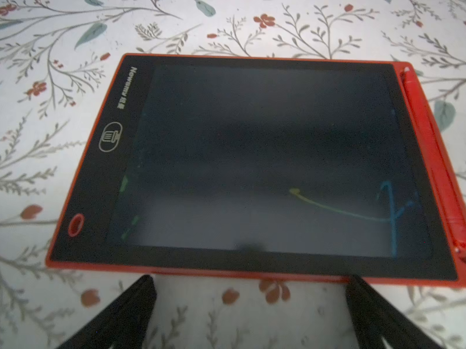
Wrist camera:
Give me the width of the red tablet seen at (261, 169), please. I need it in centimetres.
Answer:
Approximately 14.2 cm.
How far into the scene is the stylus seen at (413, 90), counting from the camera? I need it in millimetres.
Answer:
I'd estimate 139 mm.
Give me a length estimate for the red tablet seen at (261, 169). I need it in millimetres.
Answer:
close to 226 mm
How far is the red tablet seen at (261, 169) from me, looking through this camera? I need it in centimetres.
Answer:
I'd say 11.7 cm.
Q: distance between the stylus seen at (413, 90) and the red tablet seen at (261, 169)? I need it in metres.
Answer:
Approximately 0.123 m.
